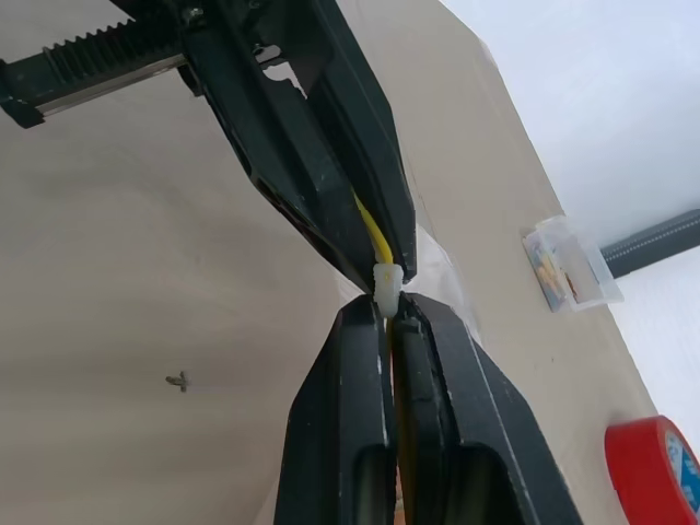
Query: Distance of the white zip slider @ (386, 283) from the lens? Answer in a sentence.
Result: The estimated depth of the white zip slider @ (386, 283) from the camera is 3.6 inches.
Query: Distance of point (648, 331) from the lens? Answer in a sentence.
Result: The estimated depth of point (648, 331) from the camera is 27.5 inches.
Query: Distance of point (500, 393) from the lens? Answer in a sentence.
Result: The estimated depth of point (500, 393) from the camera is 2.5 inches.
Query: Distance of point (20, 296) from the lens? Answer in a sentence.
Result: The estimated depth of point (20, 296) from the camera is 5.2 inches.
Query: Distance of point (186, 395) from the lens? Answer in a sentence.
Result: The estimated depth of point (186, 395) from the camera is 6.1 inches.
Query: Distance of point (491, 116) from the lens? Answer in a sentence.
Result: The estimated depth of point (491, 116) from the camera is 23.4 inches.
